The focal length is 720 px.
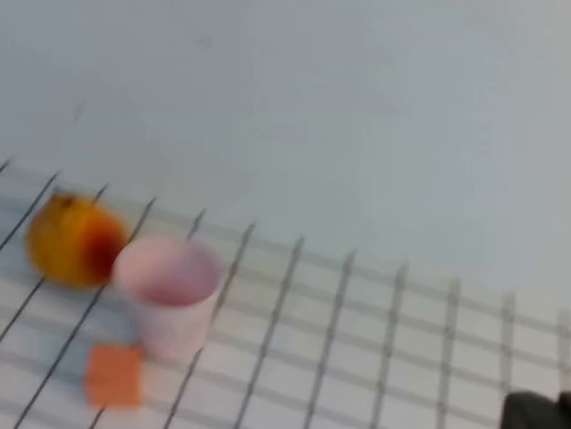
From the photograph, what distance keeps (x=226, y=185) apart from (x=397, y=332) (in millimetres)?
212

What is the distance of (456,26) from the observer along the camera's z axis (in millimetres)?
524

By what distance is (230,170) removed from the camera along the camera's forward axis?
67.4cm

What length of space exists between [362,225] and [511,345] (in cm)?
17.0

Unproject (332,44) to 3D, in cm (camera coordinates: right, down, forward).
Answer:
(3.6, -12.8, 55.2)

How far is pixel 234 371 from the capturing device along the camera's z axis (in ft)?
1.88

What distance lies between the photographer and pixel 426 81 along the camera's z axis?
1.840 ft

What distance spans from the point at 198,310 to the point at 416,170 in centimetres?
22.8

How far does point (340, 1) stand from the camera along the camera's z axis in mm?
526

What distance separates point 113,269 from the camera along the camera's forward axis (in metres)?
0.59

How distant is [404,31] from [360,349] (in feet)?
0.85

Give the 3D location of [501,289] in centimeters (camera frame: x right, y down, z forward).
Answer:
(20.2, 7.1, 68.1)

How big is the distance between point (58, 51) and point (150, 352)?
0.27m

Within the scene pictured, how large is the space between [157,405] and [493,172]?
33.3cm

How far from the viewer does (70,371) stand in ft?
1.80

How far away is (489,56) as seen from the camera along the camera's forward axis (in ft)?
1.76

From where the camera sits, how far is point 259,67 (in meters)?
0.58

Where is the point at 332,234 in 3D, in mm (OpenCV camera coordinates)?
(46, 20, 694)
